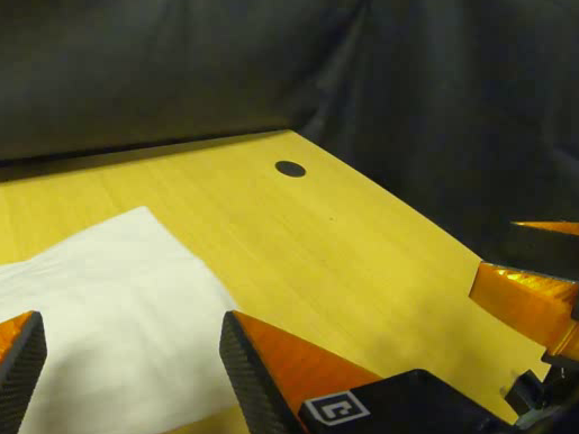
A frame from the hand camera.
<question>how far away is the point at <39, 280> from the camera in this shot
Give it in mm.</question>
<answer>Around 231 mm.</answer>
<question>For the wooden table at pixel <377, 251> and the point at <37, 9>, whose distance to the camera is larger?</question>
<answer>The wooden table at pixel <377, 251>.</answer>
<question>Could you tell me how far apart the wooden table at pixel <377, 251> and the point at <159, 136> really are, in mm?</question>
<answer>Around 302 mm.</answer>
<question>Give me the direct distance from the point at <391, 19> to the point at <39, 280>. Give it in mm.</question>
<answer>Around 651 mm.</answer>
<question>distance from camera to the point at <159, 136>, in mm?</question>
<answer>Around 411 mm.</answer>
